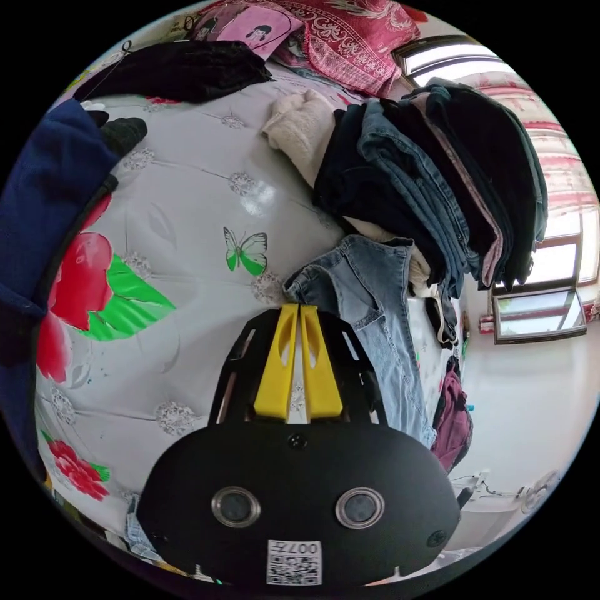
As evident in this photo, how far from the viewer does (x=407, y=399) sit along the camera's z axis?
340mm

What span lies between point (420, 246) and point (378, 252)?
0.071 metres

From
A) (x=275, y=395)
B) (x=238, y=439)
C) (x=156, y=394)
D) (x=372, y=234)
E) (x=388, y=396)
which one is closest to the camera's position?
(x=238, y=439)

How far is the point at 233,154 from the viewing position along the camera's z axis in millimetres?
145

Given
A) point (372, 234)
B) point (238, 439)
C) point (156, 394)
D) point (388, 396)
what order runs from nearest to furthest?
1. point (238, 439)
2. point (156, 394)
3. point (372, 234)
4. point (388, 396)

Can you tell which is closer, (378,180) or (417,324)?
(378,180)

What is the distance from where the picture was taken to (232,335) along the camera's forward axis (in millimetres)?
138

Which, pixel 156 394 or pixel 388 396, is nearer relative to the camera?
pixel 156 394

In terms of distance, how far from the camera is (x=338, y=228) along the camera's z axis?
0.233 m

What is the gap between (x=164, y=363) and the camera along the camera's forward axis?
0.339 ft

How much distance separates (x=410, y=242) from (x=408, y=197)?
0.074 m

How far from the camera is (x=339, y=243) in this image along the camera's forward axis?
233 mm

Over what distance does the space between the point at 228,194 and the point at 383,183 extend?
0.527ft

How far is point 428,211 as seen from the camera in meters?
0.164

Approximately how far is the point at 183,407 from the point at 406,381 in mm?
408

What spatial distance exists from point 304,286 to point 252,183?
127 millimetres

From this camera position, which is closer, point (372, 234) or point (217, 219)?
point (217, 219)

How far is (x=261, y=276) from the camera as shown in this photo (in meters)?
0.159

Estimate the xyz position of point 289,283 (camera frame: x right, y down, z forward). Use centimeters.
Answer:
(-1.3, -2.2, 17.5)

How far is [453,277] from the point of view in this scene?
252 mm

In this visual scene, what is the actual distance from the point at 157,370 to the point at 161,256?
8.7 centimetres

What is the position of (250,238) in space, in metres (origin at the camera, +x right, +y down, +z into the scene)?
(-0.049, -0.063, 0.155)

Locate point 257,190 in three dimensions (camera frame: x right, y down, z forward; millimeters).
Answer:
(-48, -123, 162)
